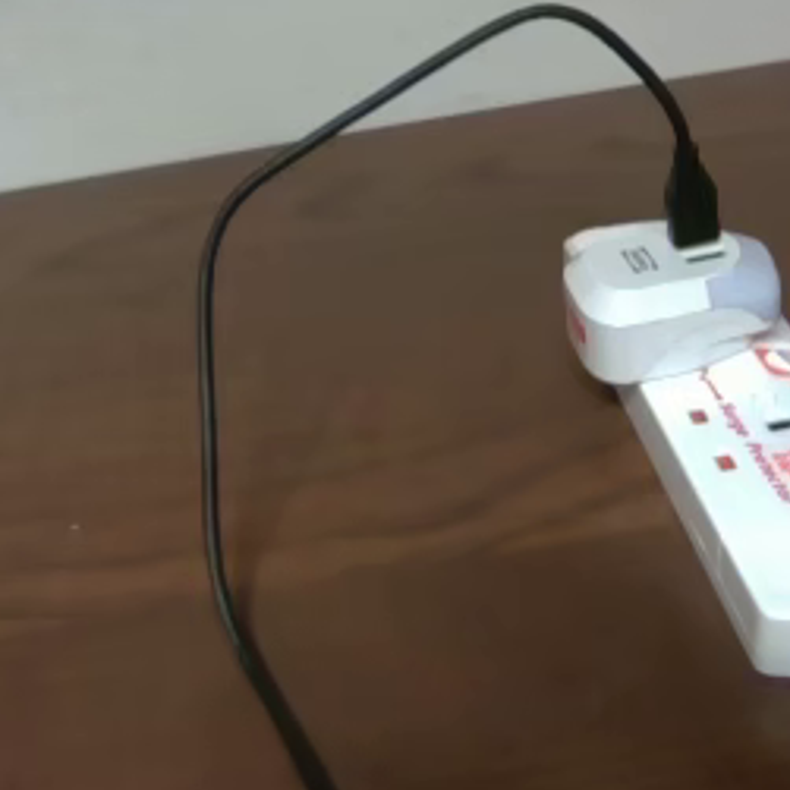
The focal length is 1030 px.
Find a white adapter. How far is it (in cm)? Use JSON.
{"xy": [665, 306], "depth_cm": 33.0}
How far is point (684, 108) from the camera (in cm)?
57.5
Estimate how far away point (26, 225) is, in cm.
57.4
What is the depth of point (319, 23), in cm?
58.7
